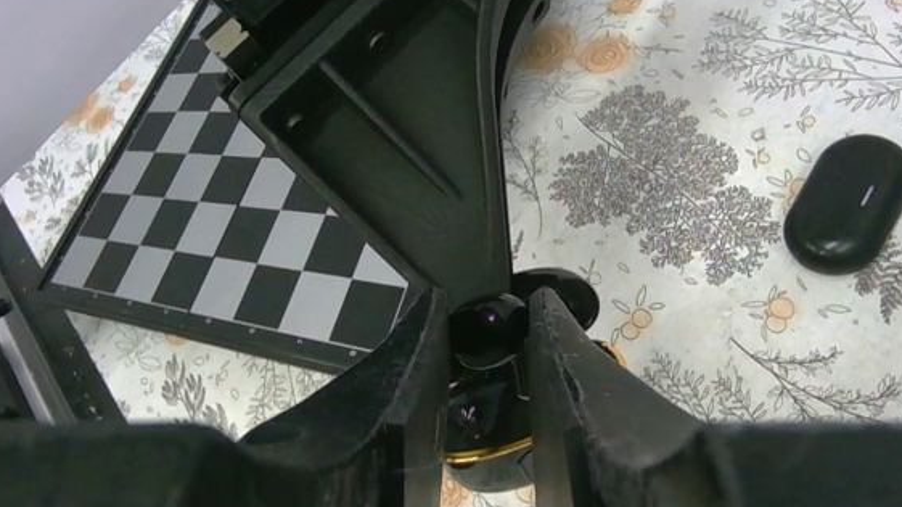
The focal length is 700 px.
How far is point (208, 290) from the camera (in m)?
0.412
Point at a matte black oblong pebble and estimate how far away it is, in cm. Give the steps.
Pixel: (849, 203)
Opposite edges: (814, 270), (886, 139)
Apparent size = √((886 - 814)² + (270 - 139)²) = 149 px
Physical size ≈ 6.5 cm
Depth = focal length · physical size / apparent size = 700 · 6.5 / 149 = 30.5 cm
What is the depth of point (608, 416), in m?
0.080
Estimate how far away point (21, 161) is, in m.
0.654
